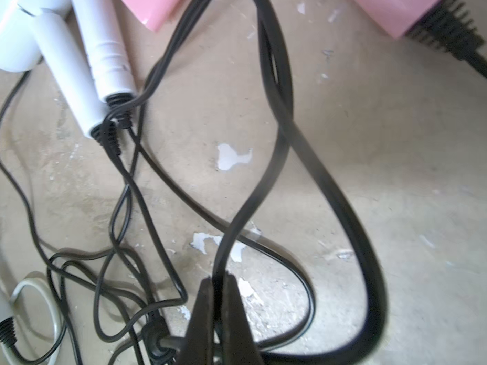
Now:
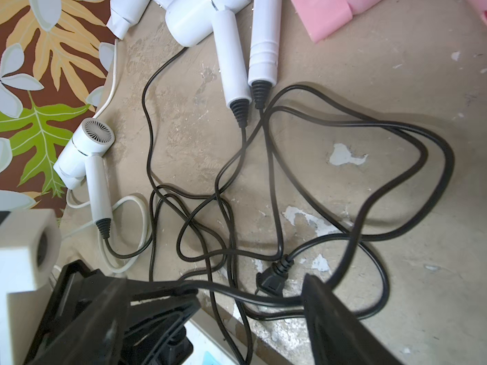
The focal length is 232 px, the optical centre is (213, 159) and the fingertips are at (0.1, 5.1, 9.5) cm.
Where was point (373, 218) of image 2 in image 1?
[277, 219]
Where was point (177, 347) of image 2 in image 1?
out of view
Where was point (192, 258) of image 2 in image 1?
[116, 335]
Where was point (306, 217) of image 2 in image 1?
[215, 240]
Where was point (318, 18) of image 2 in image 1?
out of view
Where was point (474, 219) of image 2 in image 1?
[366, 189]
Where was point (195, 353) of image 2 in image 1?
out of view
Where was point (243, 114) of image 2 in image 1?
[112, 141]
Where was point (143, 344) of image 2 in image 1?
out of view
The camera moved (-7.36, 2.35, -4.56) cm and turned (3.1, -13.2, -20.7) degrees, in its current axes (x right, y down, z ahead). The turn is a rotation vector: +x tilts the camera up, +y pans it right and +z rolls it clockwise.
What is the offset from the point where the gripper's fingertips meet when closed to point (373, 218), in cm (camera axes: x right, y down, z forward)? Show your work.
Same point in image 1: (277, 219)
Lens distortion: small
With the camera's turn undone = (277, 219) rotated by (-3.1, 13.2, 20.7) degrees = (308, 269)
Parallax in x = 308 - 373 = -65 px
Pixels from centre = 308 - 213 = 95 px
Depth = (focal length * move right - pixels from centre * move ahead) / parallax = (232 * (-7.36) - 95 * (-4.56)) / (-65) = (-1707.52 - (-433.2)) / (-65) = -1274.32 / (-65) = 19.6 cm
Right of the camera: about 13.6 cm
Down from the camera: about 4.7 cm
Offset = (right, down, depth) - fingertips = (13.6, 4.7, 19.6) - (0.1, 5.1, 9.5) = (13.5, -0.4, 10.1) cm
Is that point where the fingertips would close? no
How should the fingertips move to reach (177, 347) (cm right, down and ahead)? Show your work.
Same point in image 1: out of view, so can't triangulate
Depth by eye: about 18.1 cm
Right of the camera: about -2.8 cm
Down from the camera: about 13.7 cm
Offset = (right, down, depth) - fingertips = (-2.8, 13.7, 18.1) - (0.1, 5.1, 9.5) = (-2.9, 8.6, 8.6) cm
Is that point where the fingertips would close? no
